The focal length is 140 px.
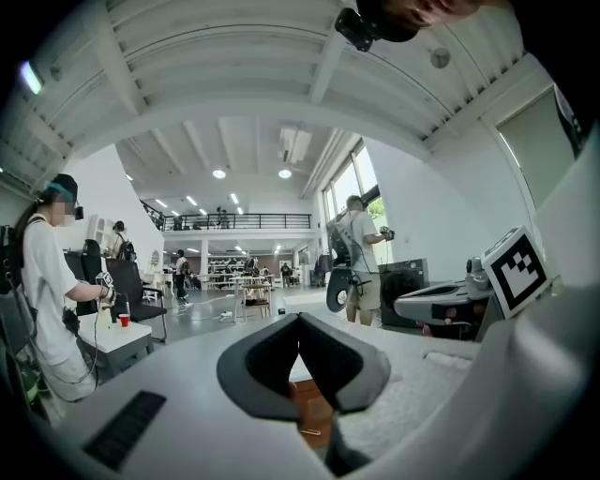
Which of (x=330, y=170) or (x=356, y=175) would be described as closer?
(x=356, y=175)

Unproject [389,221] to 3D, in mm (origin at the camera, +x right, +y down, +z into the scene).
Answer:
(1776, -375, 2507)

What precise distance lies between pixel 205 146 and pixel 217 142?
554 mm

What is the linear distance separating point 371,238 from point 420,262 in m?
0.74

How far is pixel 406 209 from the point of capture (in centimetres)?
212.5

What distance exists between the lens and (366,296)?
127.0 centimetres

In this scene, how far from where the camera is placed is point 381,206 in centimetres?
305.7

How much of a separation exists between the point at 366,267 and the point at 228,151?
6.08 metres

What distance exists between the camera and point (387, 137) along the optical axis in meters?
1.33

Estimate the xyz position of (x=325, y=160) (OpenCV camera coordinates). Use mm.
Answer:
(903, -2695, 4376)

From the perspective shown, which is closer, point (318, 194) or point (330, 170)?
point (330, 170)

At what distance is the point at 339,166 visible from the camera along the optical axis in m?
4.44

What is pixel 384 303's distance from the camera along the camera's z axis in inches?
65.51

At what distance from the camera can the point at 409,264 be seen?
1457 millimetres

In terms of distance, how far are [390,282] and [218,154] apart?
6.87 metres

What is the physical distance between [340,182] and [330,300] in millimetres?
4360

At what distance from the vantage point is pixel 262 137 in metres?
4.25

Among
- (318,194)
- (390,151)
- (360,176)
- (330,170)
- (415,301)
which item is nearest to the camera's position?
(415,301)

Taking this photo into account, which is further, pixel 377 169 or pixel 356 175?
pixel 356 175

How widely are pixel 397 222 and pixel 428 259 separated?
88.2 centimetres

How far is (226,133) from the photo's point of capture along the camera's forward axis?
155.79 inches

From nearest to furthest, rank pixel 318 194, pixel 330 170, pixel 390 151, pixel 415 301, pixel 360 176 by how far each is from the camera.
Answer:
pixel 415 301 → pixel 390 151 → pixel 360 176 → pixel 330 170 → pixel 318 194

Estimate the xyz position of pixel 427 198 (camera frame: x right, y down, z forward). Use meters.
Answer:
(1.990, -0.662, 1.723)
